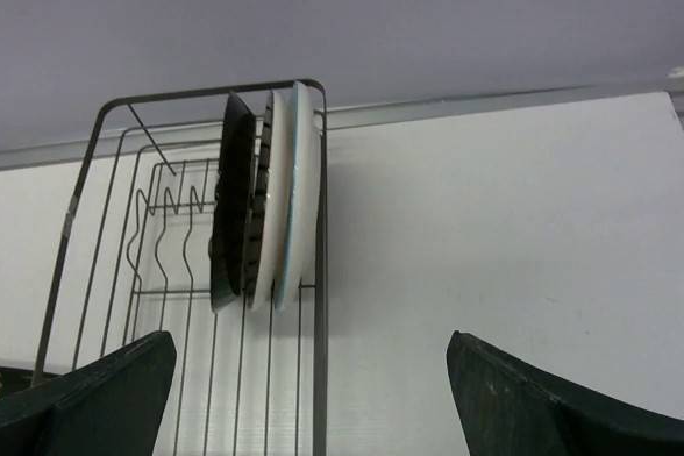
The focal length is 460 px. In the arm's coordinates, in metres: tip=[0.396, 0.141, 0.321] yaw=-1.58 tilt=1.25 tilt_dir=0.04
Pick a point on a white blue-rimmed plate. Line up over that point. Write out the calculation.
White blue-rimmed plate: at (305, 171)
Where the gripper would land: (363, 423)
Offset right in the image ≈ -0.023 m
Offset up in the image ≈ 0.156 m
Image right, in the arm's axes = (cos(yaw), sin(yaw)) = (cos(-1.58), sin(-1.58)) = (-0.009, -1.000)
Image up, in the arm's axes = (-sin(yaw), cos(yaw)) = (1.000, -0.009)
Move = offset right × image right + offset up × image up = -0.023 × (-0.009, -1.000) + 0.156 × (1.000, -0.009) = (0.156, 0.022) m
Goal = tip + move = (0.396, 0.141) + (0.156, 0.022) = (0.552, 0.163) m
Distance to move = √(0.156² + 0.022²) = 0.158 m
Lined up before the move (within 0.02 m)? 0.158 ≥ 0.02, so no
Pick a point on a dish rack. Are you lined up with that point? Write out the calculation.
Dish rack: at (240, 444)
Where the gripper would land: (363, 423)
Offset right in the image ≈ -0.121 m
Offset up in the image ≈ -0.019 m
Image right, in the arm's axes = (cos(yaw), sin(yaw)) = (cos(-1.58), sin(-1.58)) = (-0.009, -1.000)
Image up, in the arm's axes = (-sin(yaw), cos(yaw)) = (1.000, -0.009)
Move = offset right × image right + offset up × image up = -0.121 × (-0.009, -1.000) + (-0.019) × (1.000, -0.009) = (-0.018, 0.121) m
Goal = tip + move = (0.396, 0.141) + (-0.018, 0.121) = (0.378, 0.262) m
Distance to move = √((-0.018)² + 0.121²) = 0.122 m
Lined up (within 0.02 m)? 0.122 ≥ 0.02, so no
